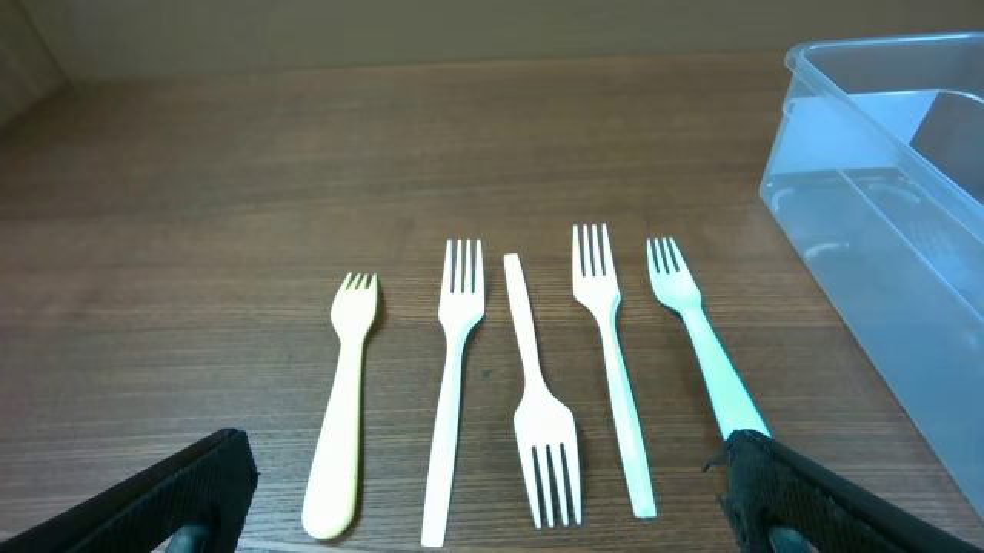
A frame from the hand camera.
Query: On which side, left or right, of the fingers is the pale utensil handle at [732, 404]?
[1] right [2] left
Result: 1
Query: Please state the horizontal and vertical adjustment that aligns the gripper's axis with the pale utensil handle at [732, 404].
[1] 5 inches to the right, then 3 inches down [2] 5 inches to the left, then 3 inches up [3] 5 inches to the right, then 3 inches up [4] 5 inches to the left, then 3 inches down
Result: 1
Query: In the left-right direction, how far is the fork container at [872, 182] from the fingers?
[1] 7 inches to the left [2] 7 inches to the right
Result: 2
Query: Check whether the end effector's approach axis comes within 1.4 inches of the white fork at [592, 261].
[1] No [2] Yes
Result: 1
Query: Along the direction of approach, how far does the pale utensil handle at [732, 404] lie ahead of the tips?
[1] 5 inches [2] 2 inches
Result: 1
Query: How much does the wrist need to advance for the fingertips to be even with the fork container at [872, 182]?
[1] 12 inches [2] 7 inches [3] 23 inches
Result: 2
